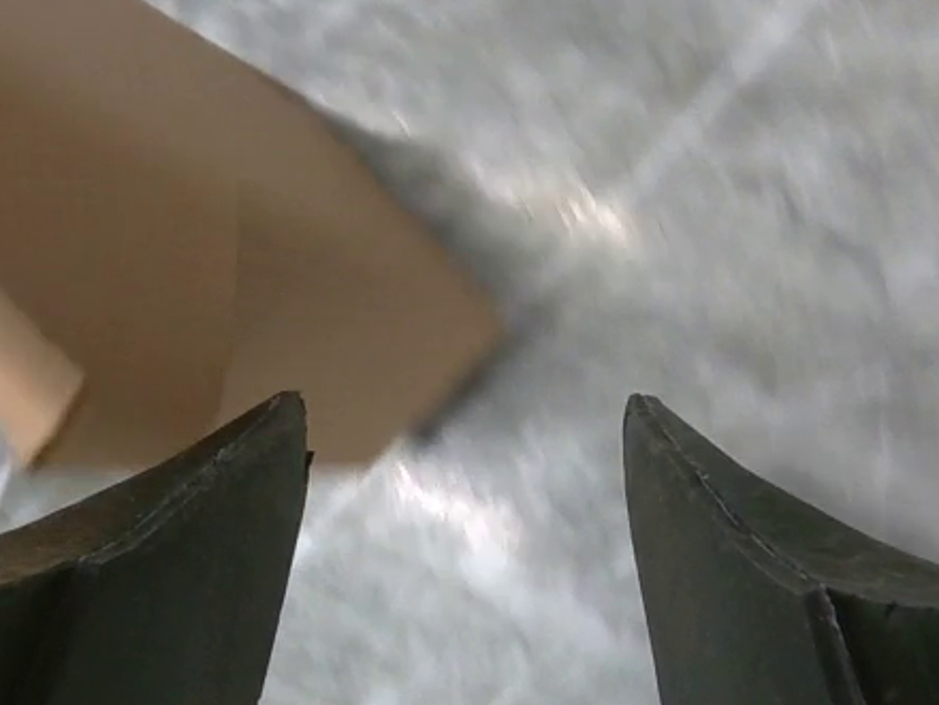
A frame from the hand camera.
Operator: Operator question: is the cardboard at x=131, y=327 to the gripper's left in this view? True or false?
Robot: true
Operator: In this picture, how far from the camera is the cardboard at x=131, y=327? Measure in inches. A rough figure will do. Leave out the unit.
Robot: 6
